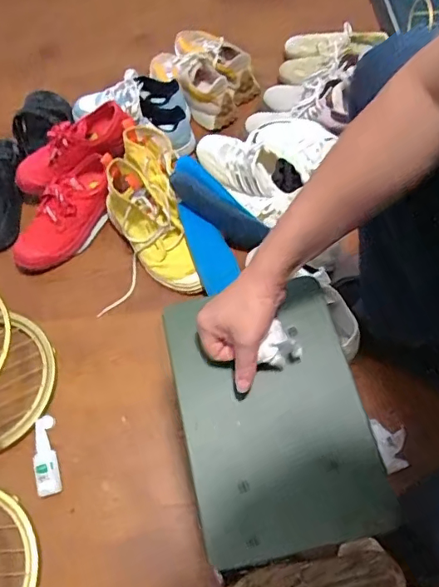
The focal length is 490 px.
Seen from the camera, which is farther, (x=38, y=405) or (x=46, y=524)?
(x=38, y=405)

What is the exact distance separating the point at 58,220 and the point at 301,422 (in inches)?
23.12

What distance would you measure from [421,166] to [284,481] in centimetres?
34.0

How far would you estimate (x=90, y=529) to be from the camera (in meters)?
0.725

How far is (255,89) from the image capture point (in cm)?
107.2

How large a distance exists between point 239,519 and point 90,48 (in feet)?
3.666

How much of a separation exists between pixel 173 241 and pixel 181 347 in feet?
1.122

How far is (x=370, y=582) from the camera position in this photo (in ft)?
1.986

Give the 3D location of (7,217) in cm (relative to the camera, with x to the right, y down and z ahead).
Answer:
(-42.9, -15.3, 97.7)

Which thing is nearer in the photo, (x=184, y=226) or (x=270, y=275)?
(x=270, y=275)

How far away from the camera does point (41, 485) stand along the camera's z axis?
28.87 inches

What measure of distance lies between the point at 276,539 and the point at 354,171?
37.1 centimetres

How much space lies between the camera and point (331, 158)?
0.459 metres

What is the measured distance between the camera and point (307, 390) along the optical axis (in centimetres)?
55.4

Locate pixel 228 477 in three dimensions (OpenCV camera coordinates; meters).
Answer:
(0.009, 0.195, 0.514)

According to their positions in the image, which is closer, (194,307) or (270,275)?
(270,275)

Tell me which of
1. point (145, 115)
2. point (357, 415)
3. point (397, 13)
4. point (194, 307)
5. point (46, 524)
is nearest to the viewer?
point (357, 415)

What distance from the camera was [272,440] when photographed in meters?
0.534

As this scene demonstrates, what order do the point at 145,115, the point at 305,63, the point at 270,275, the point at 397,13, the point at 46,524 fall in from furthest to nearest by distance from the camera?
the point at 397,13 → the point at 305,63 → the point at 145,115 → the point at 46,524 → the point at 270,275

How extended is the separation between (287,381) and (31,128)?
0.786 meters

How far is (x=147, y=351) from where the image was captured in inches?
33.44

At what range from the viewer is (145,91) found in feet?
3.247

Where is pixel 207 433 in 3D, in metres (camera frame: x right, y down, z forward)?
(-0.013, 0.154, 0.533)
